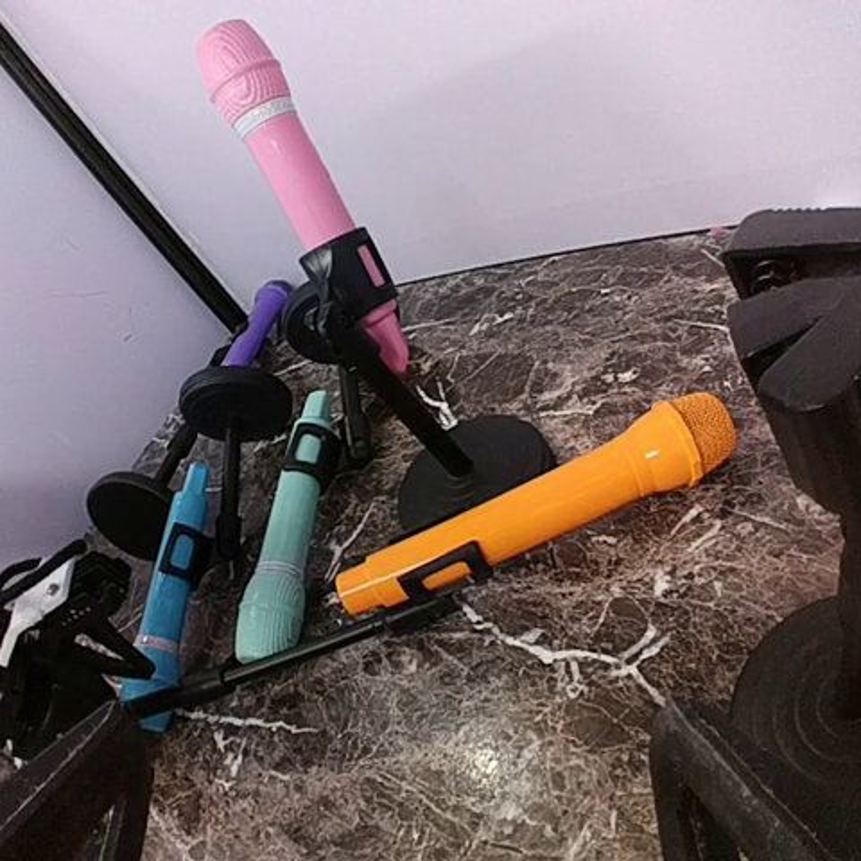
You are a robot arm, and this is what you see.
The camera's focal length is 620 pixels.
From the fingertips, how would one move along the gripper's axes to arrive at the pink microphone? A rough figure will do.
9 cm to the left, 14 cm up and 29 cm forward in the hand's frame.
